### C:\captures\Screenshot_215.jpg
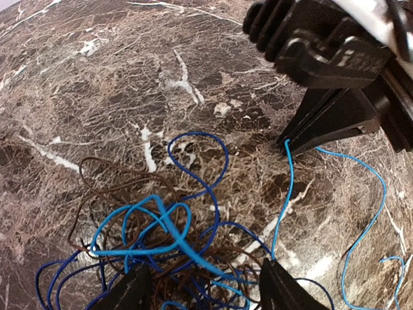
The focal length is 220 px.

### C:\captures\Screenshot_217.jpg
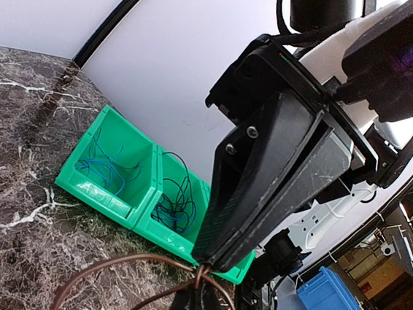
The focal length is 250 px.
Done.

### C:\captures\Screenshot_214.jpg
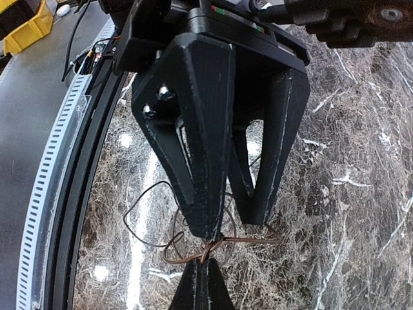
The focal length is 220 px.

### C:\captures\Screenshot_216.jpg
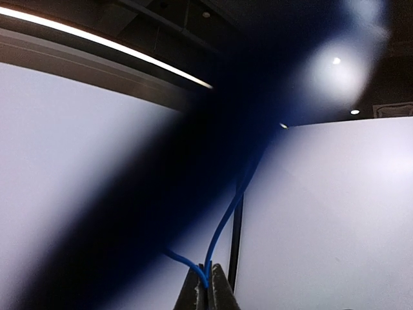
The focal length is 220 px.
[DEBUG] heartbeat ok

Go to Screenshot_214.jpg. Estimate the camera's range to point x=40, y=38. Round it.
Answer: 0.49 m
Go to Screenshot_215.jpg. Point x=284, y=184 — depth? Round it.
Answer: 0.17 m
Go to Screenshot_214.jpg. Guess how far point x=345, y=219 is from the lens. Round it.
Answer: 0.25 m
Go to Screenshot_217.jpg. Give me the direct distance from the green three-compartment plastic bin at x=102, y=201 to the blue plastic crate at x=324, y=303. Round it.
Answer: 0.66 m
